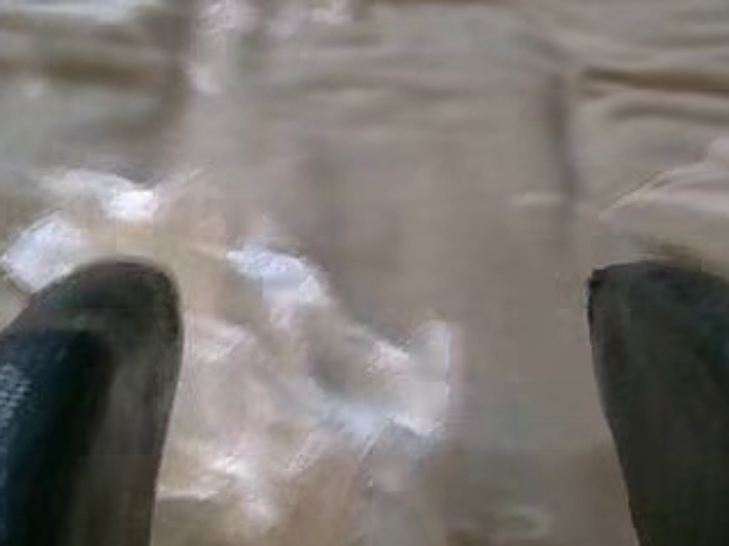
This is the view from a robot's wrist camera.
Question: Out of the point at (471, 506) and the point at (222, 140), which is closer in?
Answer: The point at (471, 506)

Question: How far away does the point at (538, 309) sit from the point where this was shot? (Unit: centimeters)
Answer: 26.3cm

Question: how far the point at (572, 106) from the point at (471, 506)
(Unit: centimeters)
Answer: 15.9cm

